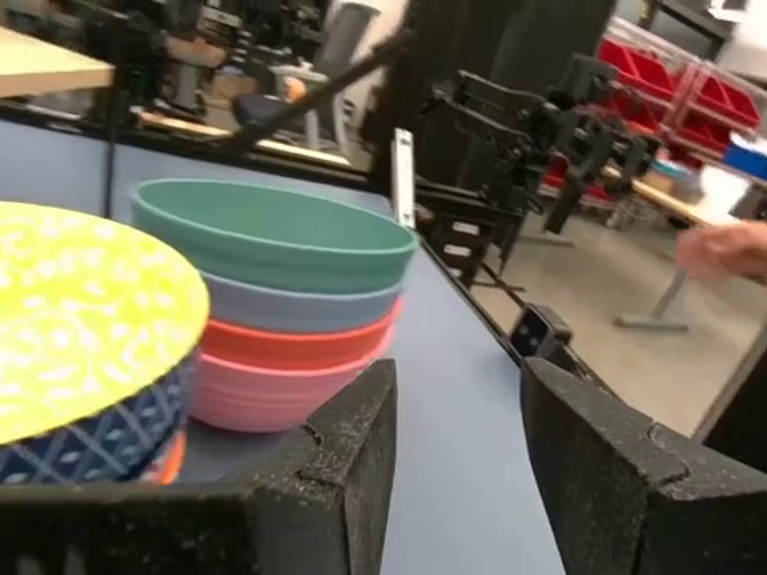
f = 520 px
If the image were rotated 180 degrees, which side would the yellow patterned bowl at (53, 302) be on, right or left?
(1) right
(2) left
1
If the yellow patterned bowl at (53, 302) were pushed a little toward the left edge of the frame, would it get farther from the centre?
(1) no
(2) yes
2
